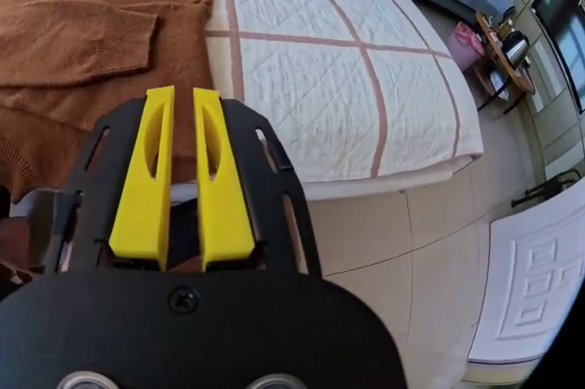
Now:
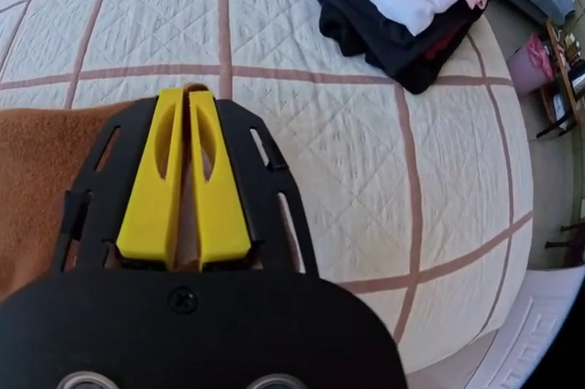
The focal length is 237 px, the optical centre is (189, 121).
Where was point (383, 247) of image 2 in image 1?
[329, 26]
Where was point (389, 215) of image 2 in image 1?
[326, 14]
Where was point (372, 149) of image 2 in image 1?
out of view
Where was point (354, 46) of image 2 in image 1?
out of view
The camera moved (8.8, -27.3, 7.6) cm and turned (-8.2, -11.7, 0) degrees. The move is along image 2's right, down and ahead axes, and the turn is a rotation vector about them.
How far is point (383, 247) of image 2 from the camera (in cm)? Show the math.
Match in image 1: (329, 26)
Lens distortion: too large to triangulate
Depth by eye ≈ 14.0 cm
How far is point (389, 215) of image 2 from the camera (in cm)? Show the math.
Match in image 1: (326, 14)
Lens distortion: too large to triangulate
Depth by eye ≈ 14.8 cm
